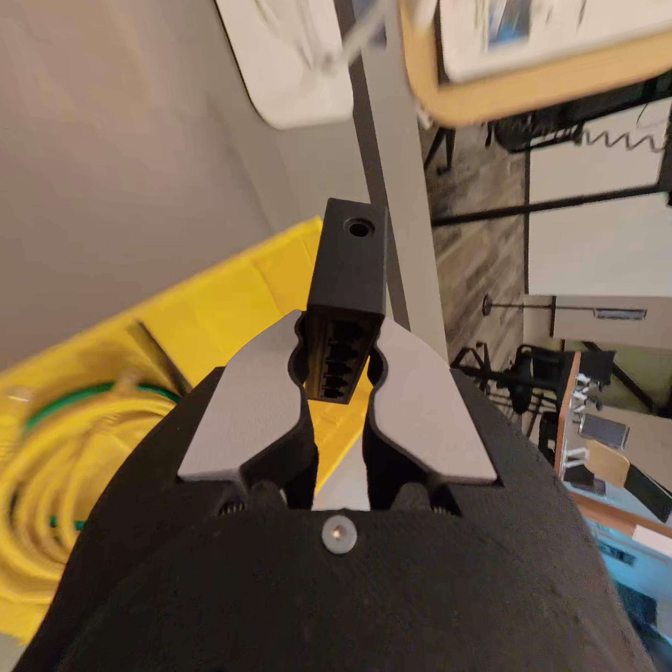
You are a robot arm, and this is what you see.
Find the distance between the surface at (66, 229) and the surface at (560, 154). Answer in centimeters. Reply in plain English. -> The surface at (66, 229) and the surface at (560, 154) are 454.7 cm apart.
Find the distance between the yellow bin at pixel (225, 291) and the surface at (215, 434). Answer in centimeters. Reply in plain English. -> The yellow bin at pixel (225, 291) and the surface at (215, 434) are 23.6 cm apart.
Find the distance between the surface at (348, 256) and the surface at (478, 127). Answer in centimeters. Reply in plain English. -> The surface at (348, 256) and the surface at (478, 127) are 314.2 cm apart.
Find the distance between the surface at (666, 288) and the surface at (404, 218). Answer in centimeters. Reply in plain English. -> The surface at (666, 288) and the surface at (404, 218) are 473.0 cm apart.
